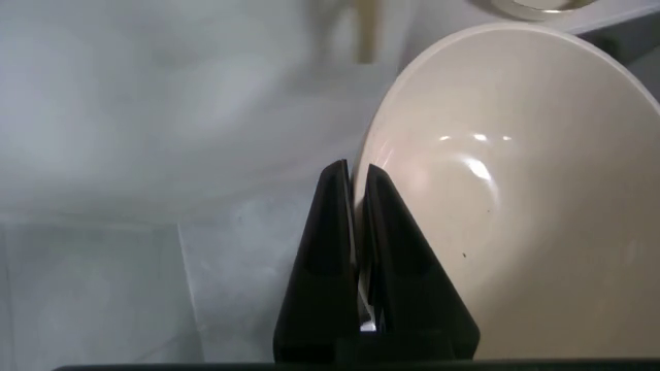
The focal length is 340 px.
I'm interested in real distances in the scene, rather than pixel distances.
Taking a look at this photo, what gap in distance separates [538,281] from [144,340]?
574mm

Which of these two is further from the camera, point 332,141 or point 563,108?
point 332,141

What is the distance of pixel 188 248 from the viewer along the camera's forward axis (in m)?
0.720

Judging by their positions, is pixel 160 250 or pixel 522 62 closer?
pixel 522 62

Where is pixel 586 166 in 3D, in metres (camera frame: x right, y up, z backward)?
(0.130, 0.012, -0.168)

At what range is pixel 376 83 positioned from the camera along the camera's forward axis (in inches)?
12.66

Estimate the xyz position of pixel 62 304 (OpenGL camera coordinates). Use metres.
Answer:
(-0.323, -0.139, -0.405)

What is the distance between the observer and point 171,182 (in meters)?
0.419

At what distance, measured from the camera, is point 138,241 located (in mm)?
582

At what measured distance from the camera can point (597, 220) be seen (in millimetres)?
167

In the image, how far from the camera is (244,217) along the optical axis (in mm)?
730

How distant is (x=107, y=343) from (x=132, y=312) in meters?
0.066

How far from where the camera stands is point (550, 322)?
160 millimetres

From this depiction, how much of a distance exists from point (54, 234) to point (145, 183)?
14.4cm

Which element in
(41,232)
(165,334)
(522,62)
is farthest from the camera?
(165,334)

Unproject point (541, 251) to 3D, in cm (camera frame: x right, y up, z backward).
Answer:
(11.4, -3.3, -17.9)

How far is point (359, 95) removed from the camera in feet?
1.092

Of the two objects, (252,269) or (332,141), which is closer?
(332,141)

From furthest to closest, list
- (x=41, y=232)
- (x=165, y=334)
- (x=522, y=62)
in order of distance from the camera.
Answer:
(x=165, y=334)
(x=41, y=232)
(x=522, y=62)

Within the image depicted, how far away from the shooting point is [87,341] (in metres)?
0.426

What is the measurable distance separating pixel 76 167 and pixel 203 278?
0.458 metres

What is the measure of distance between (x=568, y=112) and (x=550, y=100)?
11 millimetres
